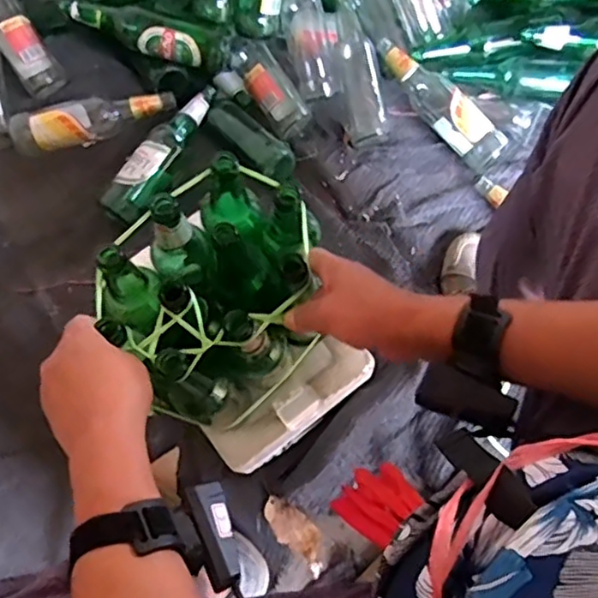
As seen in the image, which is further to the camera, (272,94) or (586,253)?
(272,94)

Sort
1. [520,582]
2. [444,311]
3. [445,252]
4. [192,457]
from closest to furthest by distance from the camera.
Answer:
[520,582] < [444,311] < [192,457] < [445,252]

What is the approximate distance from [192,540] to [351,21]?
0.882 metres

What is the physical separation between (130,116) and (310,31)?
0.323 metres

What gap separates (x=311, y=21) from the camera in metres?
1.002

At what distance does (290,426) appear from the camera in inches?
30.27

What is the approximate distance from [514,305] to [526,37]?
70.9cm

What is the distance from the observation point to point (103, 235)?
3.188 feet

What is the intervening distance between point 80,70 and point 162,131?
0.234 meters

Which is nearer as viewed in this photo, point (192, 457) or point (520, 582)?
point (520, 582)

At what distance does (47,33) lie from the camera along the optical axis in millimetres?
1060

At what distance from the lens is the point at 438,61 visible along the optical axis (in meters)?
1.022

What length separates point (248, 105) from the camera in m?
1.032

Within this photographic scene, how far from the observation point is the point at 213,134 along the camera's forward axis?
1003 millimetres

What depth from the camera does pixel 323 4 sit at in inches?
39.51

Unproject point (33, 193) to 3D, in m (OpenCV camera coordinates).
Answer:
(-0.431, -0.172, 1.005)

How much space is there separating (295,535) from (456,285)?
1.351ft

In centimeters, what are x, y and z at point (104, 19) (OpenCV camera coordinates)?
(-29.8, -42.9, 94.8)

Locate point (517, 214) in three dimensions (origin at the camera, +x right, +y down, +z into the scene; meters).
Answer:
(0.228, -0.088, 0.643)

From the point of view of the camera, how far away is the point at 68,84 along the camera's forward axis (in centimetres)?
104.9

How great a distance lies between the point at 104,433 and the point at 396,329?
0.228 m

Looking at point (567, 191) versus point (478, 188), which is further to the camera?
point (478, 188)

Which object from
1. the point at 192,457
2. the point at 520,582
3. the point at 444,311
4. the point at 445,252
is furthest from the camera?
the point at 445,252
